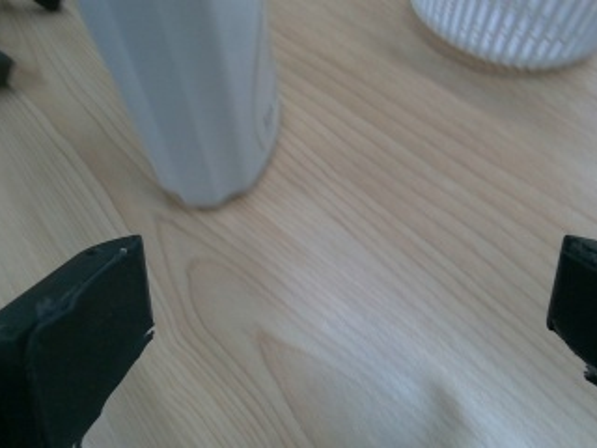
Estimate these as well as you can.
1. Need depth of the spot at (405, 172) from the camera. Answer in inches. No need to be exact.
7 inches
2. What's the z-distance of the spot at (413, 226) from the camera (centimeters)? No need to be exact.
17 centimeters
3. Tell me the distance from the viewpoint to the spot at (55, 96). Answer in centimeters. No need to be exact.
23 centimeters
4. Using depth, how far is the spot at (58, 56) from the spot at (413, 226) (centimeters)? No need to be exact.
24 centimeters
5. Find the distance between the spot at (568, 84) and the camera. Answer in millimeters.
216 millimeters
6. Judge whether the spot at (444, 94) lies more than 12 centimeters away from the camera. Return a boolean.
true
